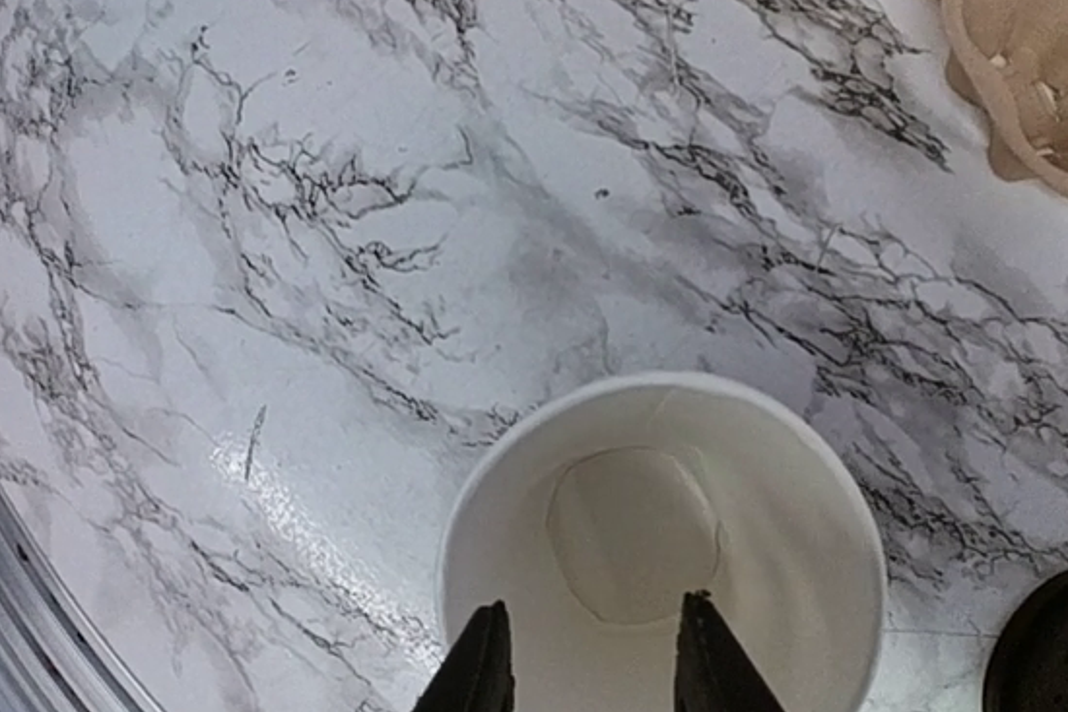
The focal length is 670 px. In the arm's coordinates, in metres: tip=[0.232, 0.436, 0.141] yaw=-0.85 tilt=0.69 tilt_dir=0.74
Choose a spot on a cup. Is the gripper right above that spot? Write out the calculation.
Cup: pixel (647, 489)
Going straight down, the gripper lands at: (595, 538)
Gap right in the picture ≈ 0.018 m
Gap up in the picture ≈ 0.016 m
Picture right, in the arm's axes = (cos(yaw), sin(yaw)) = (cos(-0.85), sin(-0.85)) = (0.660, -0.751)
Picture up, in the arm's axes = (-sin(yaw), cos(yaw)) = (0.751, 0.660)
Move = gap right · picture right + gap up · picture up = 0.018 · (0.660, -0.751) + 0.016 · (0.751, 0.660) = (0.024, -0.003) m
Target = tip + move = (0.232, 0.436) + (0.024, -0.003) = (0.256, 0.433) m
Length of the move = √(0.024² + (-0.003)²) = 0.024 m
Lined up (within 0.02 m)? 0.024 ≥ 0.02, so no
